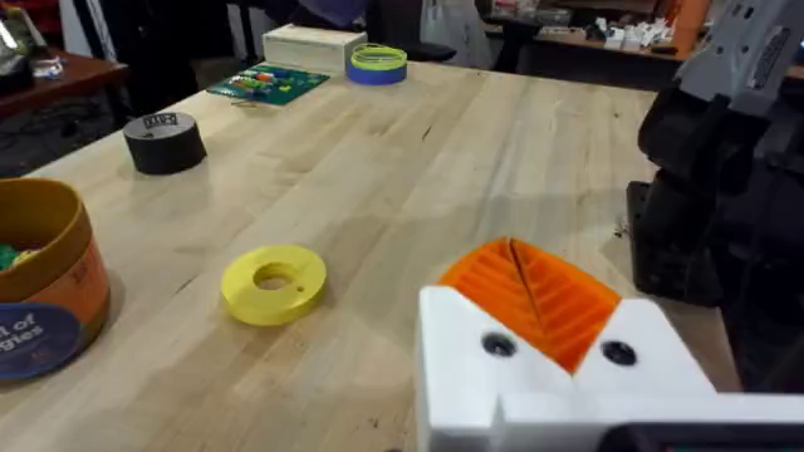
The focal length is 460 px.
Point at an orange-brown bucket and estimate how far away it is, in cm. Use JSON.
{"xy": [54, 286], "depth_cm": 30.7}
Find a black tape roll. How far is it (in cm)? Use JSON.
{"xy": [163, 136], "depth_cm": 56.1}
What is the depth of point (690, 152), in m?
0.38
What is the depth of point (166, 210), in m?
0.51
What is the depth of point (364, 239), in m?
0.47
